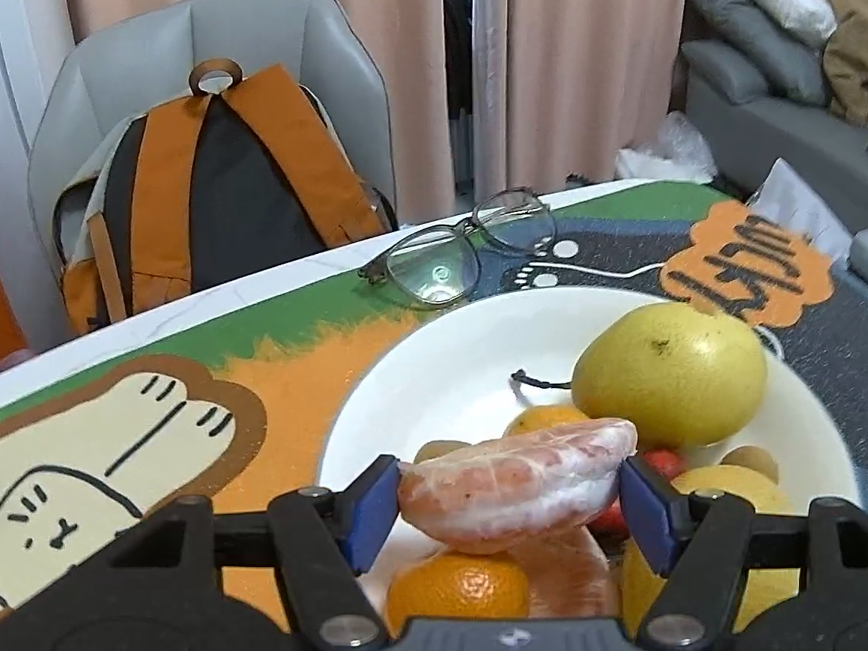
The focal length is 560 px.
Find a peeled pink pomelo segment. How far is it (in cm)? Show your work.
Pixel: (487, 496)
Endpoints: (407, 521), (624, 458)
Size in the image = √((624 - 407)² + (521 - 458)²) = 226 px
True size ≈ 5.9 cm
Depth = focal length × true size / size in the image = 560 × 5.9 / 226 = 14.6 cm
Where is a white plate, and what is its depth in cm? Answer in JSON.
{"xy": [445, 380], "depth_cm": 23.4}
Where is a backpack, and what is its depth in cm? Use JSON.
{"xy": [204, 192], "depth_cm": 48.3}
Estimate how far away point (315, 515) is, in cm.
9.1
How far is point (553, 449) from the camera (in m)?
0.143
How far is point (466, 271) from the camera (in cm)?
32.4
